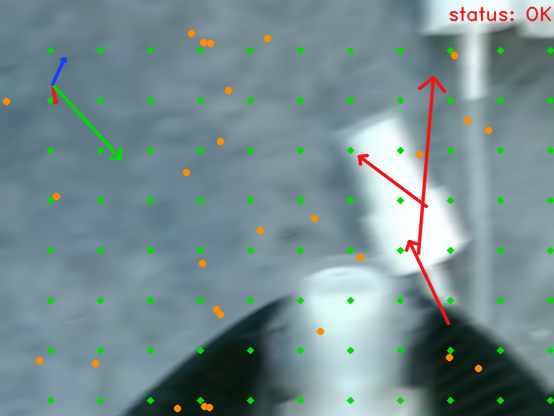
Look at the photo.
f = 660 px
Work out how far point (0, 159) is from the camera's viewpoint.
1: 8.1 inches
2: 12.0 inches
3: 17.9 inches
1
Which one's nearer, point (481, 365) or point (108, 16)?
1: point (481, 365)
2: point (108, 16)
1
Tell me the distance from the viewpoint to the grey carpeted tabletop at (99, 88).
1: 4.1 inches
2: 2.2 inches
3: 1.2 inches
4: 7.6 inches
4
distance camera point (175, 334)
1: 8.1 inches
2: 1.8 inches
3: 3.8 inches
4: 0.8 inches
1
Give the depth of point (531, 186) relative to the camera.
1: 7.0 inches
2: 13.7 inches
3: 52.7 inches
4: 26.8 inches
1
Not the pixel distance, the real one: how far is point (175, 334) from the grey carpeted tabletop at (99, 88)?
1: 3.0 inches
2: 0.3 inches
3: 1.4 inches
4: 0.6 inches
1
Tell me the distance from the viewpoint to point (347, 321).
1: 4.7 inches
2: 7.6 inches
1
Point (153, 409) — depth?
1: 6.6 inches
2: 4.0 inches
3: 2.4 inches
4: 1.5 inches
2
